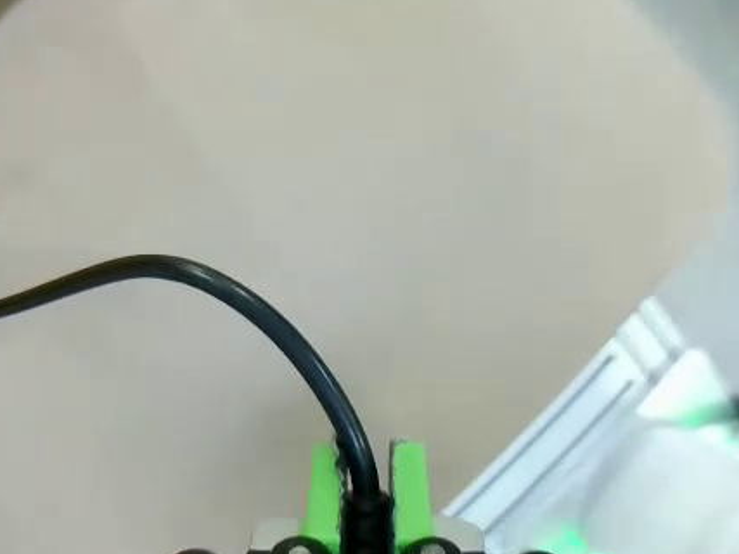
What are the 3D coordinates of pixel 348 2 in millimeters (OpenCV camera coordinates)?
(-11, -162, 345)

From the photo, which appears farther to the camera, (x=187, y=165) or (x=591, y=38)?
(x=591, y=38)

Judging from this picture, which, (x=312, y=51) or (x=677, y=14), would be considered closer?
(x=312, y=51)

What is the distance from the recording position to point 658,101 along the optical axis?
1.202 feet

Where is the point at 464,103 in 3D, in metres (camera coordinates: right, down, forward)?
(0.055, -0.100, 0.349)

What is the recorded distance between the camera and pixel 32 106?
31.8 centimetres

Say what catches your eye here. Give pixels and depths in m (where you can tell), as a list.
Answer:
- brown table (478, 142): 0.349 m
- cable (186, 276)

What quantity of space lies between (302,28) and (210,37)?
0.053 metres

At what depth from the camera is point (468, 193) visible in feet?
1.134

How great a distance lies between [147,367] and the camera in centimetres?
31.7

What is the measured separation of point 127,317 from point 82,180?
0.081 meters

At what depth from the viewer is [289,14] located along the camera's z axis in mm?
341

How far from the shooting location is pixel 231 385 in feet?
1.058

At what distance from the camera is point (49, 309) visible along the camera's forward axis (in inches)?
12.29

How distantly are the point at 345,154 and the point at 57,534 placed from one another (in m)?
0.269

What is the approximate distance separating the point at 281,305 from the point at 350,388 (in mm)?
58

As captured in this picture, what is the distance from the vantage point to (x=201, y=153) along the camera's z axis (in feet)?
1.079

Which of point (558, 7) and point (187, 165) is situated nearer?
point (187, 165)
